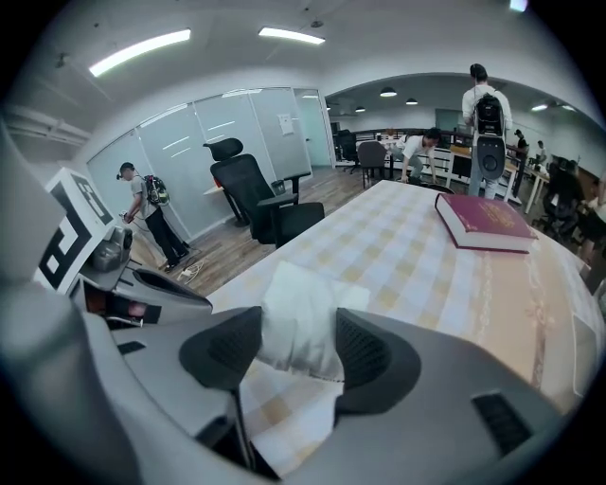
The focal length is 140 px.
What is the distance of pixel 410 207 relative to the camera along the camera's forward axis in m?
0.362

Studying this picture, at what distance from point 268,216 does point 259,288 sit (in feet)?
2.889

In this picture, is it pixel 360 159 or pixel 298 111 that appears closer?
pixel 360 159

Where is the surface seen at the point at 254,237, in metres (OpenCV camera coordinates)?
(-0.353, -0.017, 1.031)

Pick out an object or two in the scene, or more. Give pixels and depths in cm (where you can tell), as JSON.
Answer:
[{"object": "maroon gilt-trimmed hardcover book", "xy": [488, 221]}, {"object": "pale yellow-checked tablecloth", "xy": [399, 247], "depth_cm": 26.2}, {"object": "crumpled white tissue", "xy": [297, 318], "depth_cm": 9.0}]

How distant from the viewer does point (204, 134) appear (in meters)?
1.915

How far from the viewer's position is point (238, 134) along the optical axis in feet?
7.423

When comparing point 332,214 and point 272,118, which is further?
point 272,118

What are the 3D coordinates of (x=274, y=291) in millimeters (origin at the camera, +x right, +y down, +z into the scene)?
(-21, 40, 105)

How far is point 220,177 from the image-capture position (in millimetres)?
776

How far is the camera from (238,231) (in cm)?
223.1

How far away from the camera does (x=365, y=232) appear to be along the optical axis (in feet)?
1.064

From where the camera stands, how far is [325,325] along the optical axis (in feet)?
0.287

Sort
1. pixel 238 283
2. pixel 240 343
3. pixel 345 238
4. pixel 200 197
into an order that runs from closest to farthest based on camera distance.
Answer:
pixel 240 343, pixel 238 283, pixel 345 238, pixel 200 197

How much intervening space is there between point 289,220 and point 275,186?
7.609 ft

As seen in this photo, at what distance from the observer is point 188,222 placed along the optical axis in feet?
7.561

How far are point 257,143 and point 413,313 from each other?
337.9cm

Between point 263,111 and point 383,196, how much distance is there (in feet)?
11.020
